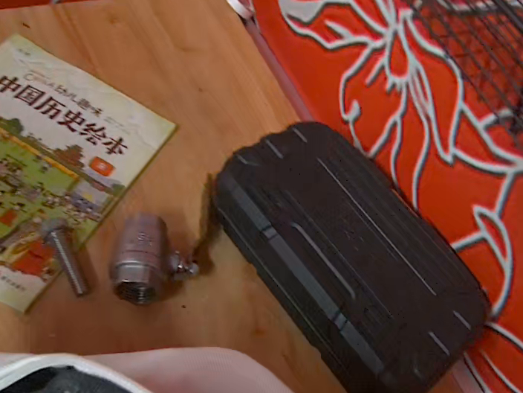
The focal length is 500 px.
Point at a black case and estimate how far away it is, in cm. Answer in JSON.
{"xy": [374, 286], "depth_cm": 40.8}
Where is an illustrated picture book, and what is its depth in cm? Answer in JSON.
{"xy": [28, 147], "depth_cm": 46.7}
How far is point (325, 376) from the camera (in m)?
0.433
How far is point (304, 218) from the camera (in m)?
0.422
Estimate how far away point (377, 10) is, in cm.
47.0
